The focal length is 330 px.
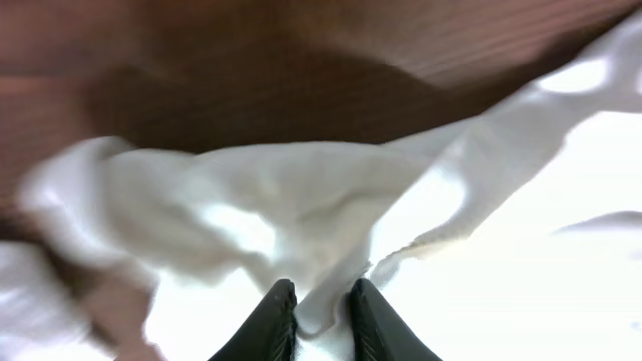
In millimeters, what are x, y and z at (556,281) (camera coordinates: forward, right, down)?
(123, 89, 38)

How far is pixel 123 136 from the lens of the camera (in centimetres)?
10.4

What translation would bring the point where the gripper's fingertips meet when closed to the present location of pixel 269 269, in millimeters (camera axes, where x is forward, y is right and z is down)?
(20, -18, -3)

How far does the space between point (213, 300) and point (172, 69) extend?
8.4 centimetres

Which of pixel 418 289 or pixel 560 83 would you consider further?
pixel 418 289

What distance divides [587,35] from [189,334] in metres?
0.175

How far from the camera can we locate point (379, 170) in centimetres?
10.3

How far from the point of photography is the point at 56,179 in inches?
4.34

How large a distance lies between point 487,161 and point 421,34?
0.139 feet

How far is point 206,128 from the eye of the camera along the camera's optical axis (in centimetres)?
10.3

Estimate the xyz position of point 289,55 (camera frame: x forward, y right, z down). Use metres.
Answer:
(0.093, -0.010, -0.036)

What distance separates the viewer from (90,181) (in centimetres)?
10.4

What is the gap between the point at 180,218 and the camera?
0.349 feet

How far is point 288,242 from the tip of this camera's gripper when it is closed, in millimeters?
22

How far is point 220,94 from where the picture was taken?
0.321 ft

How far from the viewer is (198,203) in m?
0.103

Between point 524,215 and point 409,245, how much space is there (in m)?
0.039

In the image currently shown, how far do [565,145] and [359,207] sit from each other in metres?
0.065

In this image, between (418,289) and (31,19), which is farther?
(418,289)

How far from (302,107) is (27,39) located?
0.078 metres

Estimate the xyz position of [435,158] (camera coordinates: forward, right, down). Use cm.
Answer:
(10.0, 3.5, -0.7)

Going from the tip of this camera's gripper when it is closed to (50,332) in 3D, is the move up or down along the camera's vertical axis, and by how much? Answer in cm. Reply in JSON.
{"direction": "down", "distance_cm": 2.0}

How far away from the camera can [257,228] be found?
0.108 metres

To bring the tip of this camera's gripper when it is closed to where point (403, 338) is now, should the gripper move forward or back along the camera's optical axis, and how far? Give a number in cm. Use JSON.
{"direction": "back", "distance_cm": 3.5}
